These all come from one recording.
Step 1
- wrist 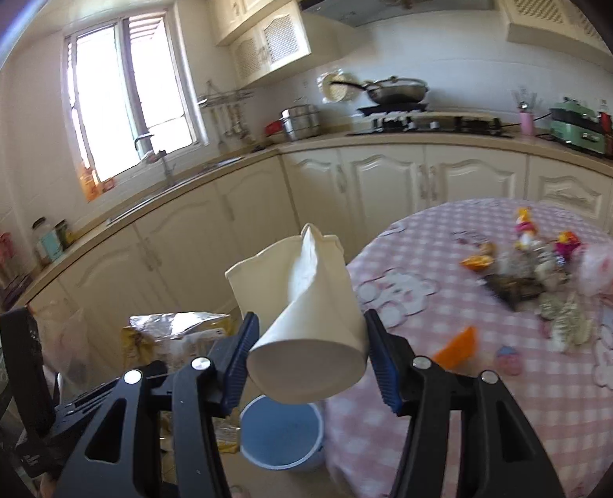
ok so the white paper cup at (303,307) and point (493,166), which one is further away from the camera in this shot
Point (493,166).
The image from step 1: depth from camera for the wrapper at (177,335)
Around 17.8 cm.
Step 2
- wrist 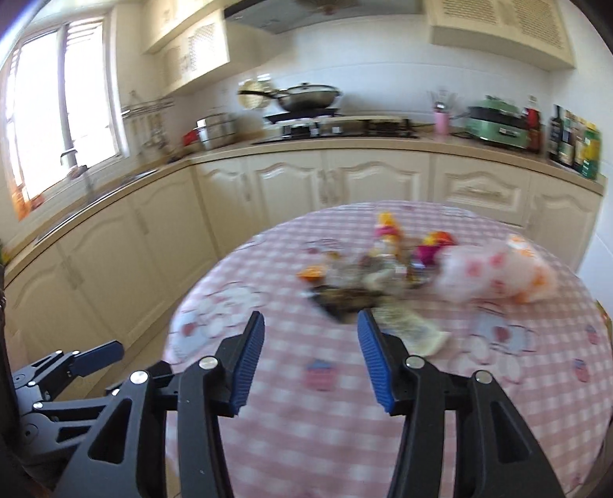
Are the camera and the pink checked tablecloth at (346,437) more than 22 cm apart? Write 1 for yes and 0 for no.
0
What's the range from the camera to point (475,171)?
Around 64.2 cm.
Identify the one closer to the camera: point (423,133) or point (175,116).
Point (423,133).
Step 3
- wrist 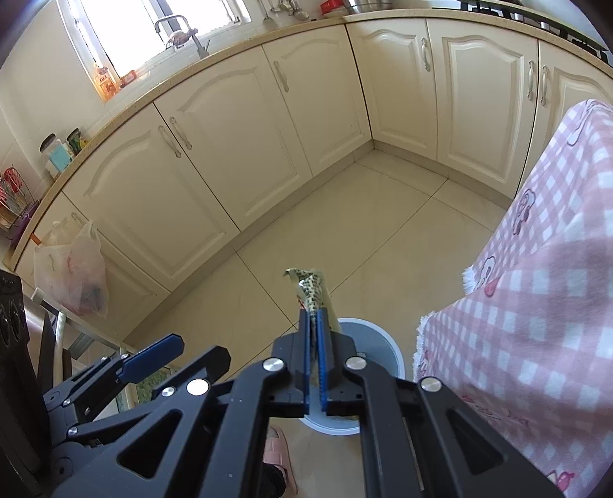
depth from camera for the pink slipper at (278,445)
Around 51.3 cm.
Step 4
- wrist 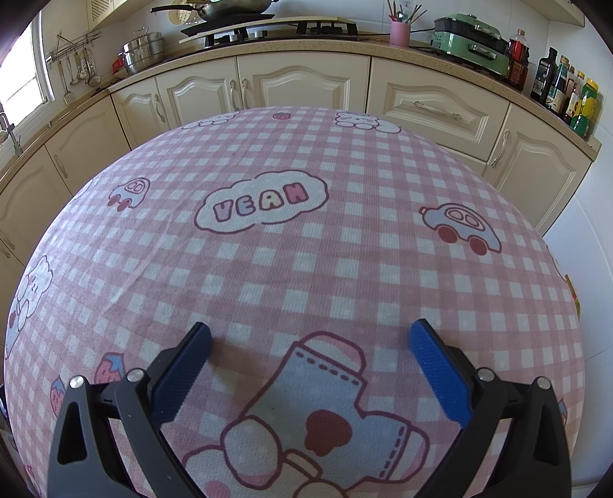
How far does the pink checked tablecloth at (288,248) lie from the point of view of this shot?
Around 14.0 cm.
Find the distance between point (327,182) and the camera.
Around 17.5 cm.
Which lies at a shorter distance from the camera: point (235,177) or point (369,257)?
Point (369,257).
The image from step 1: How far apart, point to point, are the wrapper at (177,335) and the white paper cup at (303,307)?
Around 14.7 cm.
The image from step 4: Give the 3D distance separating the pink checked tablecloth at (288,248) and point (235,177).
Around 8.8 cm.
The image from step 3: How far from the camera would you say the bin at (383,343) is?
Around 45.4 cm.
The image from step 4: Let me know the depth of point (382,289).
Around 12.3 cm.
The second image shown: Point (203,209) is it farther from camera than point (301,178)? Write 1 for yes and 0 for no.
1
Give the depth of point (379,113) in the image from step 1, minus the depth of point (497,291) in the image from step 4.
85.5 cm.
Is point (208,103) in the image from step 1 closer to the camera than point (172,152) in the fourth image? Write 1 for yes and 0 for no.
0
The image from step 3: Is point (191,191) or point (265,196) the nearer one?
Point (191,191).
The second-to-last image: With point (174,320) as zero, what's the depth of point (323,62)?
Around -16.6 cm.
